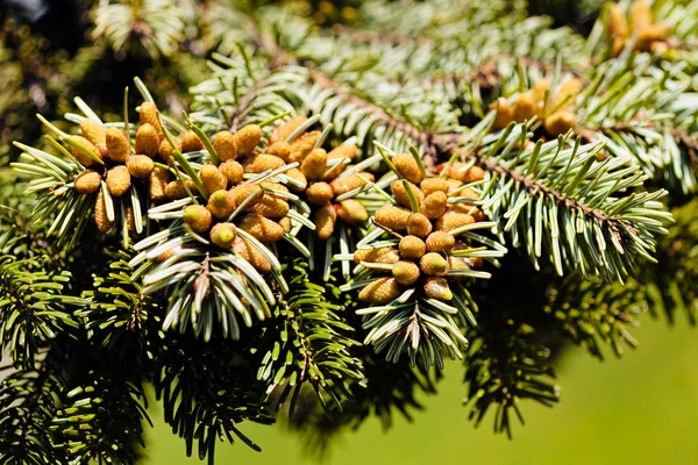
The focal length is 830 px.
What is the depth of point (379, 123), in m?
0.321
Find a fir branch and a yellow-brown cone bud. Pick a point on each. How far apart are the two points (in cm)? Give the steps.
Fir branch: at (569, 204), depth: about 27.7 cm
Yellow-brown cone bud: at (377, 256), depth: about 26.7 cm
Offset in the image plane: about 6.7 cm
Depth offset = 27.7 - 26.7 = 1.0 cm
Straight-line distance = sqrt(offset in the image plane^2 + depth offset^2) = sqrt(6.7^2 + 1.0^2) = 6.8 cm
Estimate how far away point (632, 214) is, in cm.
26.9
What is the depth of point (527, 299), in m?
0.331
